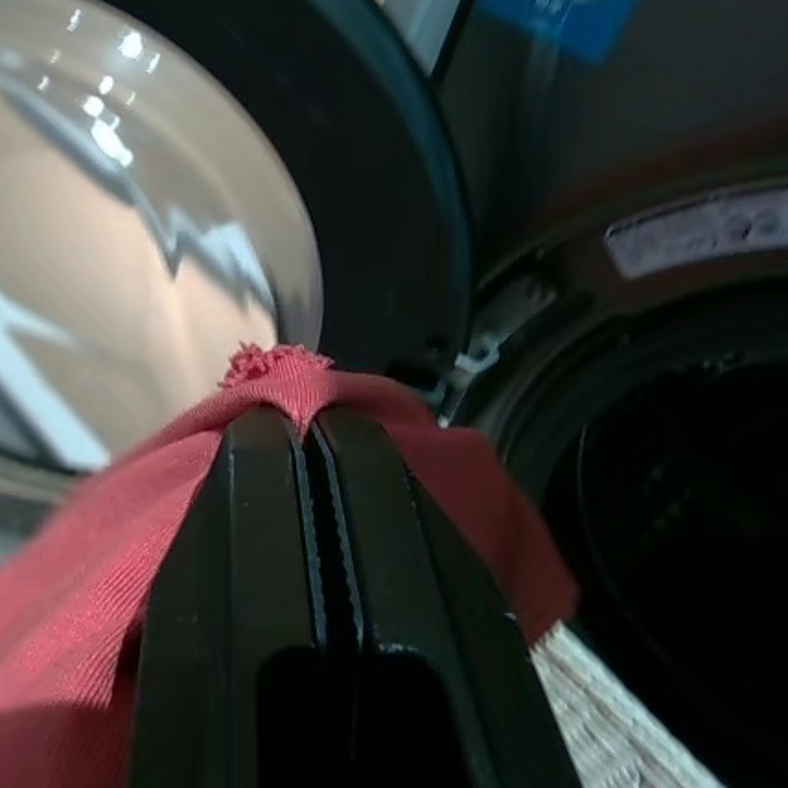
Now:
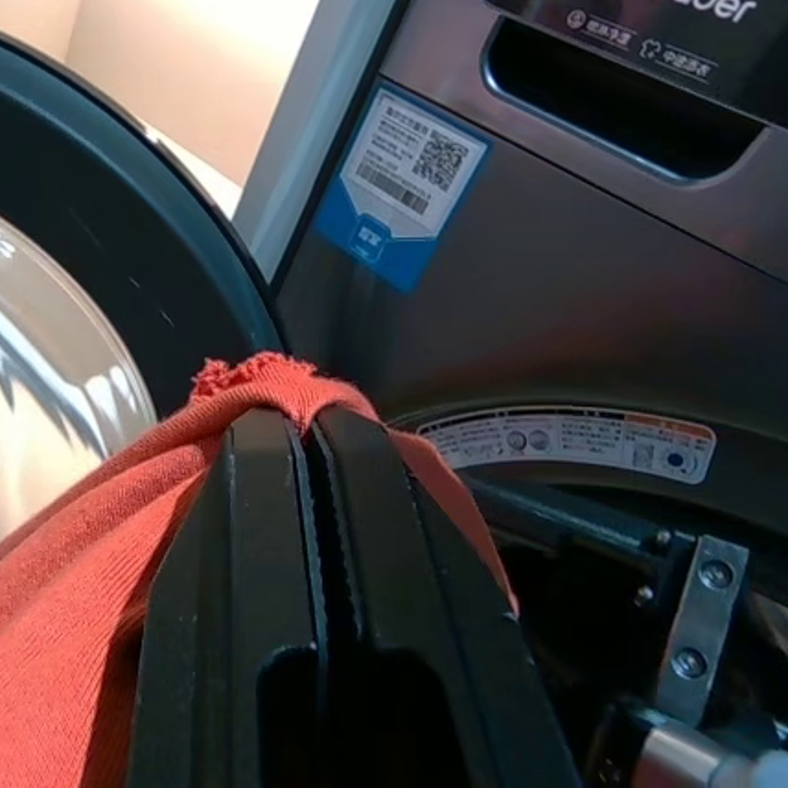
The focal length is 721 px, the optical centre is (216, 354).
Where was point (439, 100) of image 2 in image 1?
out of view
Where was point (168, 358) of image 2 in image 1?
[326, 171]
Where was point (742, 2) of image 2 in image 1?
out of view
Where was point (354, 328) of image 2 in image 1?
[531, 119]
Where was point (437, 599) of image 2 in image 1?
on the gripper
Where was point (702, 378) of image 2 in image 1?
out of view
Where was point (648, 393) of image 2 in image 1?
out of view
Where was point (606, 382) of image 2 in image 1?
out of view
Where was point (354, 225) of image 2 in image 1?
out of view
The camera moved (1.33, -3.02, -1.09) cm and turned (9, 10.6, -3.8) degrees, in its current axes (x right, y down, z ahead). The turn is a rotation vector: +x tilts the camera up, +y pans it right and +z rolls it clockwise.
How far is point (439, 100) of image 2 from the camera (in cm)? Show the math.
Same point in image 1: out of view, so can't triangulate
Depth ≈ 29.6 cm
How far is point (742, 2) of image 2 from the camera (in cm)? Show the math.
Same point in image 1: out of view, so can't triangulate
Depth ≈ 22.6 cm
